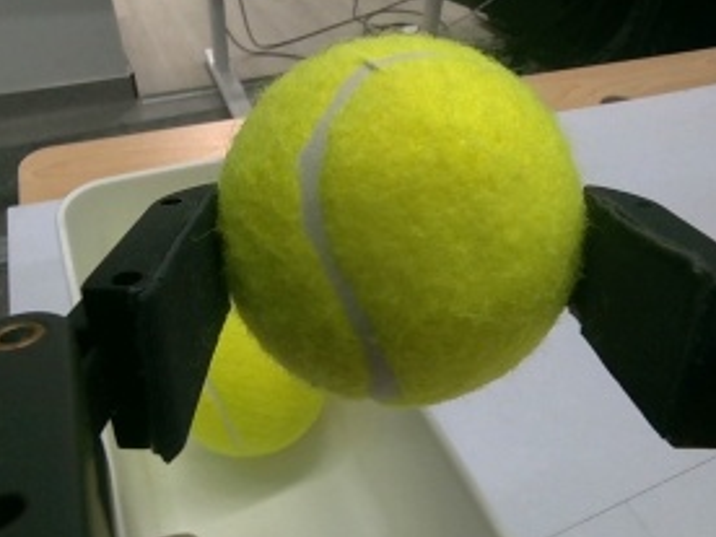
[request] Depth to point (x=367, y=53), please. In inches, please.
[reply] ~3.0 inches
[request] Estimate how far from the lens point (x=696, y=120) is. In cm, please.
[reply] ~51.8 centimeters
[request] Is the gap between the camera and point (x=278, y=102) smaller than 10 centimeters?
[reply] yes
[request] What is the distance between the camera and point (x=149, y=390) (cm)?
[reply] ~7.1 centimeters
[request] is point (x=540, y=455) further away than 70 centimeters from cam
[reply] no
